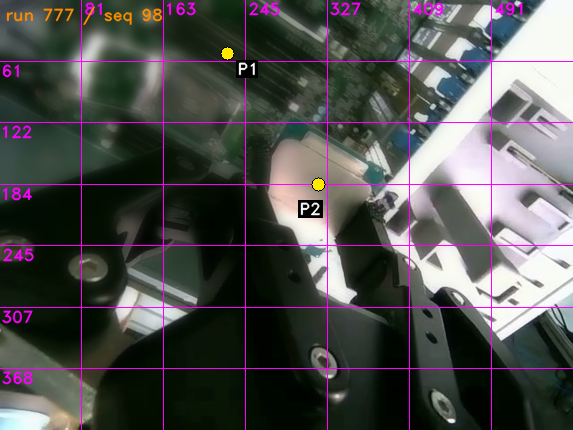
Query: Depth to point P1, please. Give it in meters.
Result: 0.327 m
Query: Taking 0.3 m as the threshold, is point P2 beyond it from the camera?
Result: no
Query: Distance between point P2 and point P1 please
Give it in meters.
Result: 0.234 m
